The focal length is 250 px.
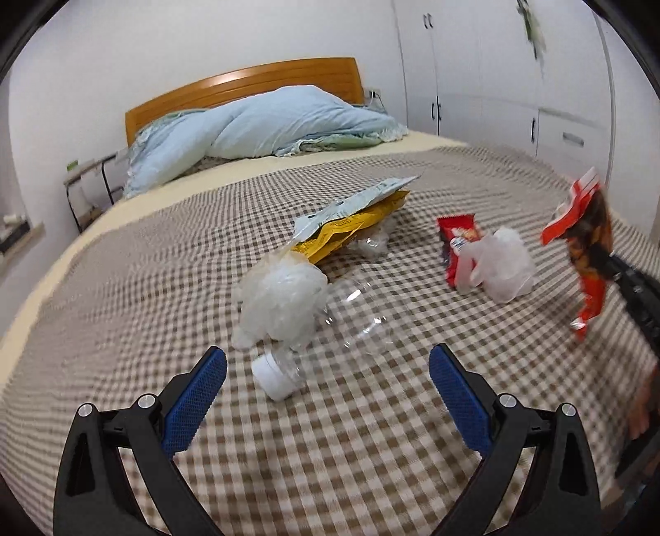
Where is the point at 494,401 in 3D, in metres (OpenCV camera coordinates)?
(0.051, 0.039, 0.057)

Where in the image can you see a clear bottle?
(330, 330)

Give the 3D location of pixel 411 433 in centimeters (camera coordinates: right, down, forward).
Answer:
(4.3, 8.2, 10.6)

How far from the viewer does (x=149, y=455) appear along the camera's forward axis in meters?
0.035

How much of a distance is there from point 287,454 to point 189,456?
58 millimetres

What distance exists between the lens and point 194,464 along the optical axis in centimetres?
9.4

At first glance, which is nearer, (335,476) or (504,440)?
(504,440)

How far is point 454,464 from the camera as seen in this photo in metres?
0.086

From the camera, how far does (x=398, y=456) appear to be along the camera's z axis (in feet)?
0.319

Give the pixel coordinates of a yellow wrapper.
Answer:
(351, 231)

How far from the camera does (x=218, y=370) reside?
0.093 m

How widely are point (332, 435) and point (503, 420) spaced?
0.291 ft

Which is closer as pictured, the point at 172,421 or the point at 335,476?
the point at 172,421

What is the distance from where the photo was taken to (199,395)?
7.4 centimetres

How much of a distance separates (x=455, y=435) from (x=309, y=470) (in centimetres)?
7.6

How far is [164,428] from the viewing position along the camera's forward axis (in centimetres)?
5.1

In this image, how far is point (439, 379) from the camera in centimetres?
9.1

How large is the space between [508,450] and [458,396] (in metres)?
0.035
